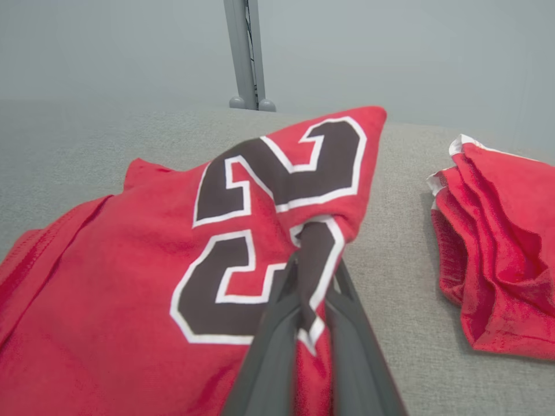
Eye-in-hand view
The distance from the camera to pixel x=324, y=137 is 10.0 cm.
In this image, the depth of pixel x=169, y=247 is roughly 12.9 cm.
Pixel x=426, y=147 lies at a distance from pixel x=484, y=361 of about 23.0 cm.
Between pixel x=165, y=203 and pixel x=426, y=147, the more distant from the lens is pixel x=426, y=147.
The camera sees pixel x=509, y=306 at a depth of 13.3 cm.
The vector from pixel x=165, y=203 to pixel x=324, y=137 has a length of 8.8 cm.
